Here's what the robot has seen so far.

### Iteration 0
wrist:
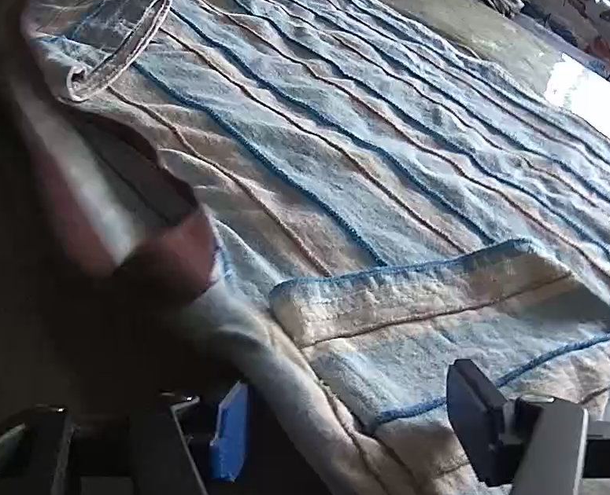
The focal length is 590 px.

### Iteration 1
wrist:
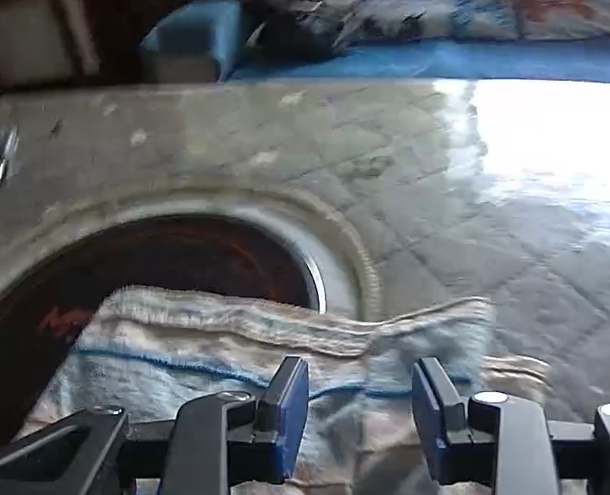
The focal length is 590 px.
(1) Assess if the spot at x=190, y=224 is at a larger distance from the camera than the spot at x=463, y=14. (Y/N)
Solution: N.
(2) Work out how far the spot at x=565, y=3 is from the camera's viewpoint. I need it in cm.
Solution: 147.7 centimeters.
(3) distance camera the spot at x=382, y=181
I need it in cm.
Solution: 38.8 centimeters.
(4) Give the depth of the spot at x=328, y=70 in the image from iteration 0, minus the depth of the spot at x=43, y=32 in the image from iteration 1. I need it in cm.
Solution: -230.1 centimeters.
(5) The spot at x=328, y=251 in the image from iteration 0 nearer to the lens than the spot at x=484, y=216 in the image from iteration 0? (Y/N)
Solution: Y.
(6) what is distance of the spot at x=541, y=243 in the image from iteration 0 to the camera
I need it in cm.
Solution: 27.4 centimeters.
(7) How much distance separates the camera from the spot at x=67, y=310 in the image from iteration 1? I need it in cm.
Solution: 34.3 centimeters.
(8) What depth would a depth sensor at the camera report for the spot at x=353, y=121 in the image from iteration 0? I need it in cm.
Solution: 31.1 centimeters.
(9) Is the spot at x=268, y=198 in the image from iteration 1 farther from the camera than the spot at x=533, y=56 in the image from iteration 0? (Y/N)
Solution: N.
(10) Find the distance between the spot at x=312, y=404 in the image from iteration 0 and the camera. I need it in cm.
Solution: 15.0 centimeters.
